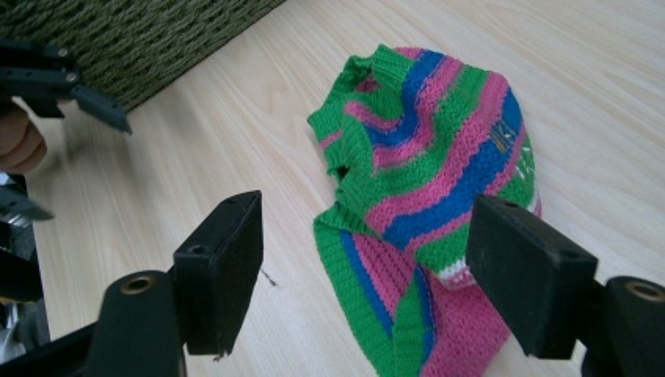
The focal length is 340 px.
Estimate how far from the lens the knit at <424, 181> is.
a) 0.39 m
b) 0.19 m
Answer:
b)
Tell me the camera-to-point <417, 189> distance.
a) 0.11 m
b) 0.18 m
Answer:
b)
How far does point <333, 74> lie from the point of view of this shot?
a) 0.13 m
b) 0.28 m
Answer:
b)
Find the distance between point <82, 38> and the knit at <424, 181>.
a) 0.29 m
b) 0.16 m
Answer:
a)
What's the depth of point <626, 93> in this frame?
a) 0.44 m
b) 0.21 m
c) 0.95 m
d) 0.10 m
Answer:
b)
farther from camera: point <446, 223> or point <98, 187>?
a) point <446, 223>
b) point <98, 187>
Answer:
b)
